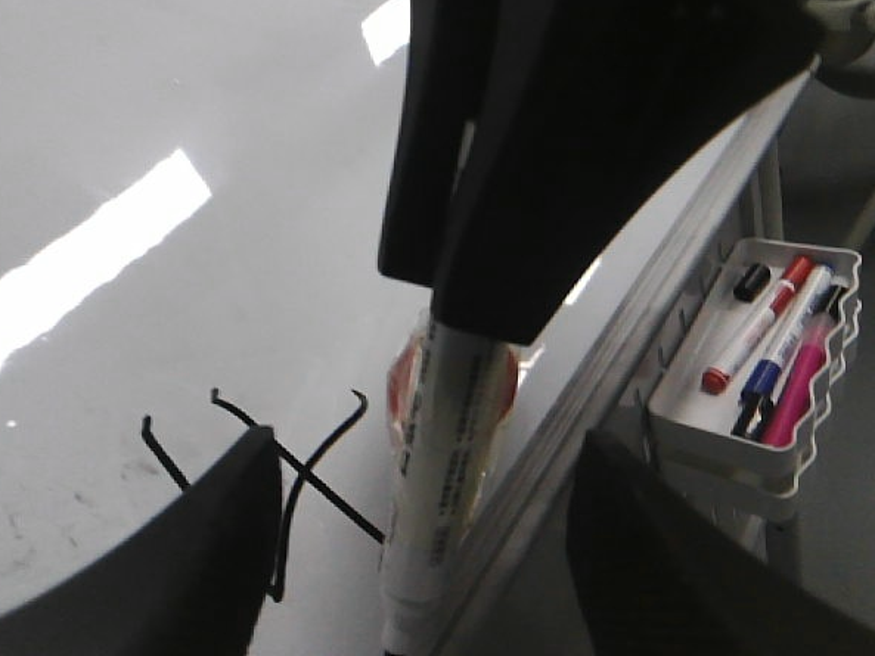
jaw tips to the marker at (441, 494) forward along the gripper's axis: 21 mm
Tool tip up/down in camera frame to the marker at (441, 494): Down
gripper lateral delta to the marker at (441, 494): 4 mm to the right
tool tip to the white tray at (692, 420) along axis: 304 mm
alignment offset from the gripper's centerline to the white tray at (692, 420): 174 mm to the right, then 180 mm down
